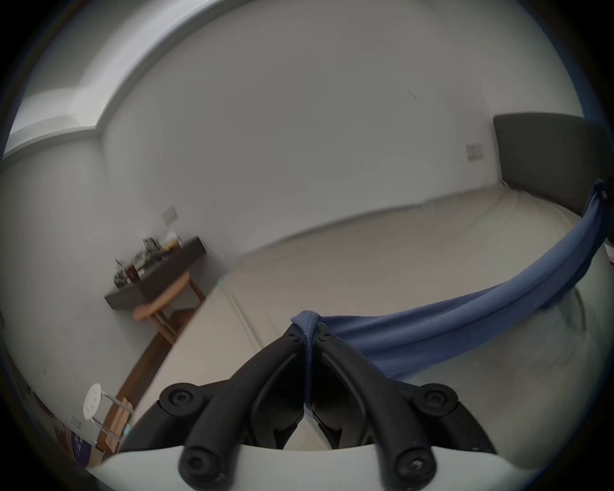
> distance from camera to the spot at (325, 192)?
996 mm
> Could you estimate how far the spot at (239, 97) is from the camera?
776 mm
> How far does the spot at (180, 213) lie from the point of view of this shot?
1118 mm
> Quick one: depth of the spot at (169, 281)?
852 mm
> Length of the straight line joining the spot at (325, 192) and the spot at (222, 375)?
957 mm
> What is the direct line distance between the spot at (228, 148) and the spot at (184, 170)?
378 mm
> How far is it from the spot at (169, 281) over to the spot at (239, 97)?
1150 mm
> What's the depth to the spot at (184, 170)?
980 mm
